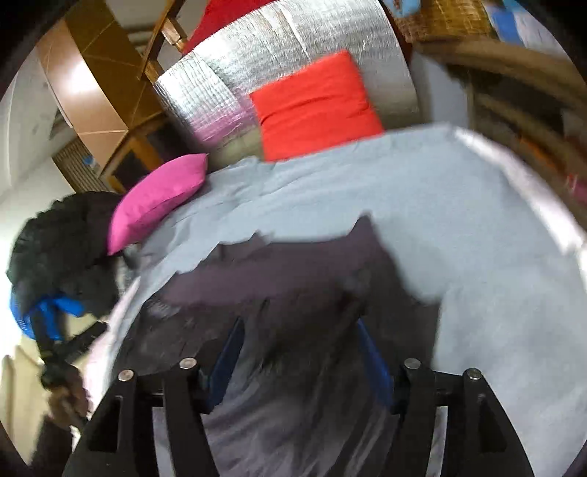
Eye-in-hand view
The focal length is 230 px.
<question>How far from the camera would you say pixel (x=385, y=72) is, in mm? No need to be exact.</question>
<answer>543</answer>
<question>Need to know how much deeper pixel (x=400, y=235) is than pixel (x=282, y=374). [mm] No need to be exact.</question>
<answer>88</answer>
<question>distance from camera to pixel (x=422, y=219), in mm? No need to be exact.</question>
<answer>273</answer>
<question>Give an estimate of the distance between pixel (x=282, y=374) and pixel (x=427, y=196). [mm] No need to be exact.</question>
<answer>309</answer>
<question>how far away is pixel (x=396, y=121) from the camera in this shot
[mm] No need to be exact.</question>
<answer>676</answer>
